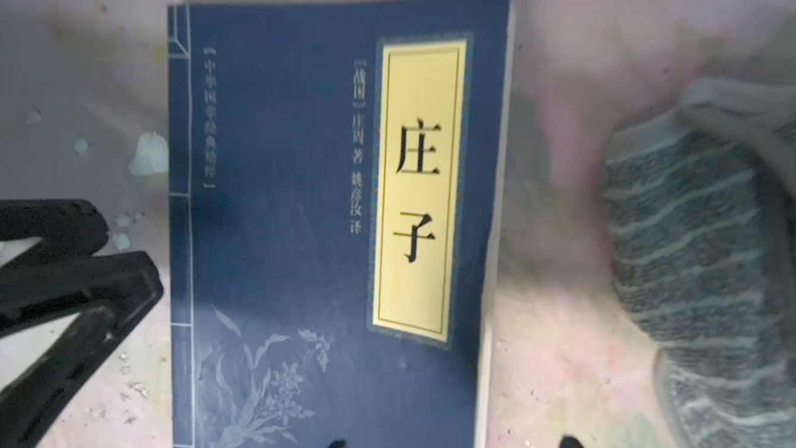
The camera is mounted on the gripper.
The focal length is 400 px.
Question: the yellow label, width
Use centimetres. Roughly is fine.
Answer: 3 centimeters

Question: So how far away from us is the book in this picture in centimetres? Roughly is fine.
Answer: 14 centimeters

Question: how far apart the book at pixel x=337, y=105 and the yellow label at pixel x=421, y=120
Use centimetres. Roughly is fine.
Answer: 3 centimeters

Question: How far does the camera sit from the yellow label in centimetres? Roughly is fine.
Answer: 13 centimeters

